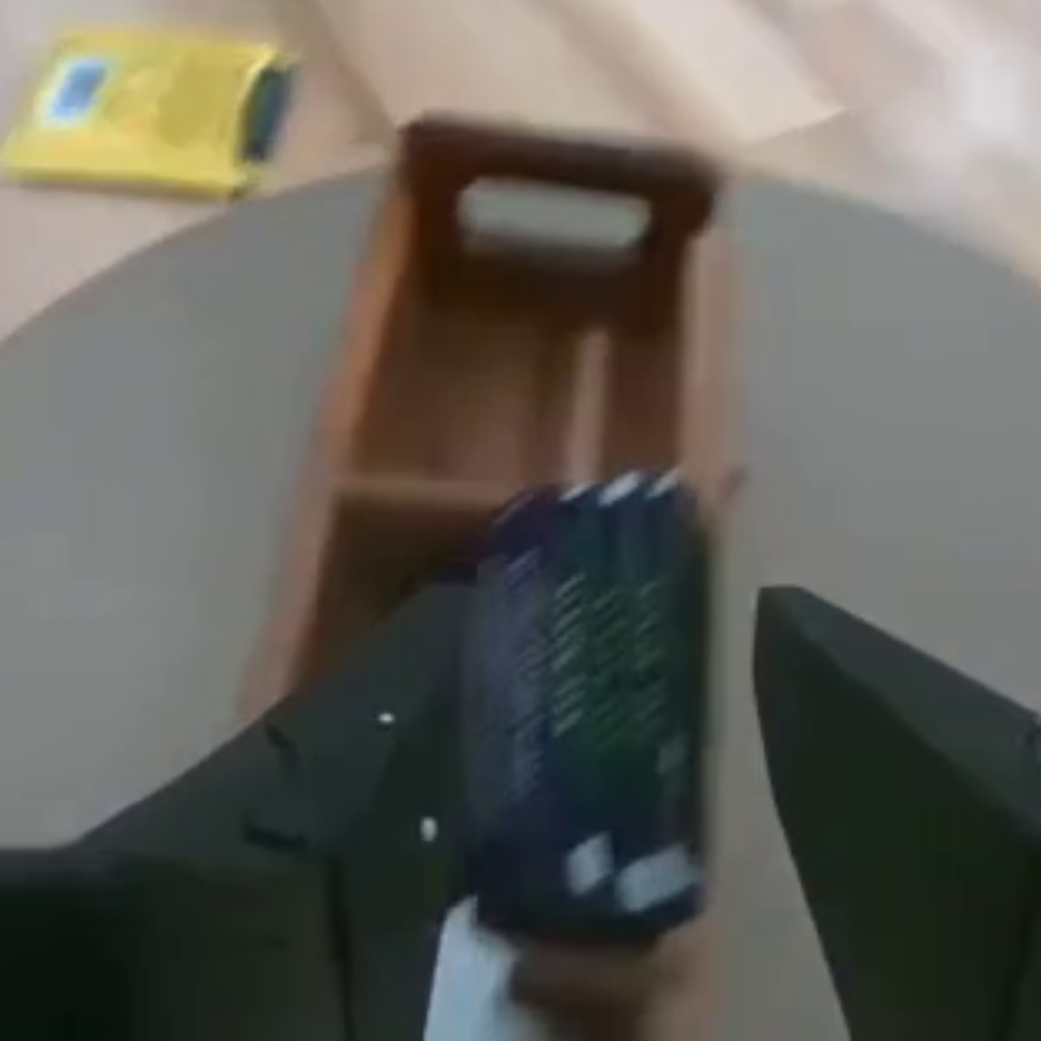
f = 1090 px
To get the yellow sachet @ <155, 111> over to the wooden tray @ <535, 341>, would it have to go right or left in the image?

right

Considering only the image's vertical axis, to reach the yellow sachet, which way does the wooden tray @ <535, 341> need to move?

up

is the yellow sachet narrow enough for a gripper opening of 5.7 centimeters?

no

